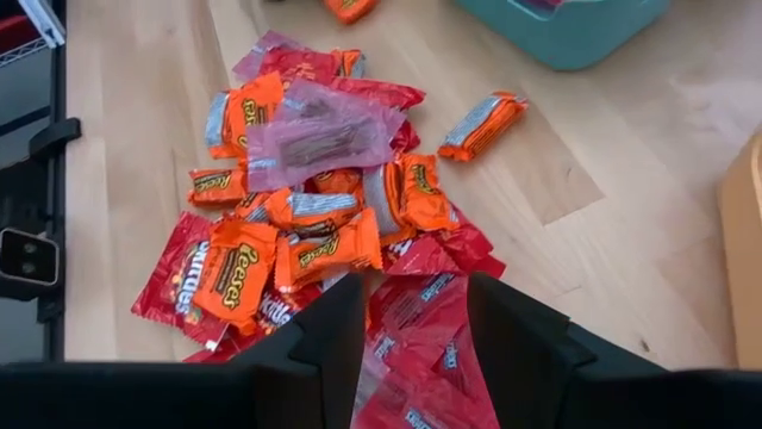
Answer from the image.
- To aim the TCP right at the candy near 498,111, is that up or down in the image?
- Up
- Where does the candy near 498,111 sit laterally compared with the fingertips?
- Right: 2.9 inches
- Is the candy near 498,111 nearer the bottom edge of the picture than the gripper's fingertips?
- No
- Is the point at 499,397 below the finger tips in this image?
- Yes
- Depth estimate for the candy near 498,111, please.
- 11.3 inches
